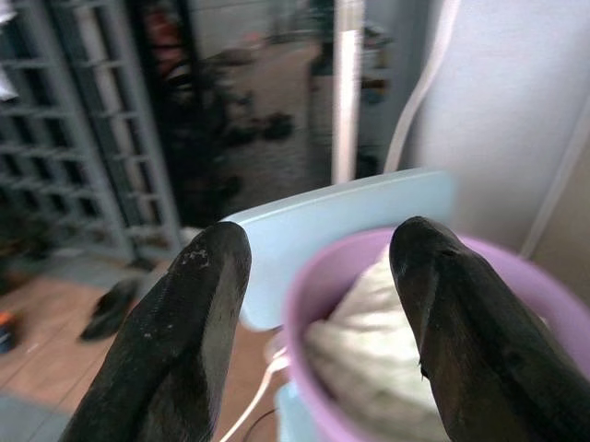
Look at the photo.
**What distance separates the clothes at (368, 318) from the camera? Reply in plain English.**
In this image, the depth of the clothes at (368, 318) is roughly 16.5 inches.

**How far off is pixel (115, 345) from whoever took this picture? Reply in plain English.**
Pixel (115, 345) appears at a camera distance of 2.4 inches.

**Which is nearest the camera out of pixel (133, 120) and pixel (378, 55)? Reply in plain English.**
The nearer to the camera, of pixel (133, 120) and pixel (378, 55), is pixel (378, 55).

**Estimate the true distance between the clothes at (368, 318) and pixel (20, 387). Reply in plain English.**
The clothes at (368, 318) and pixel (20, 387) are 40.0 inches apart.

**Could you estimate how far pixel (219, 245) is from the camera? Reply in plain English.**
Measured from the camera, pixel (219, 245) is 3.1 inches away.

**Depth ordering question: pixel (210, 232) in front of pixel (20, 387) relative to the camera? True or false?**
true

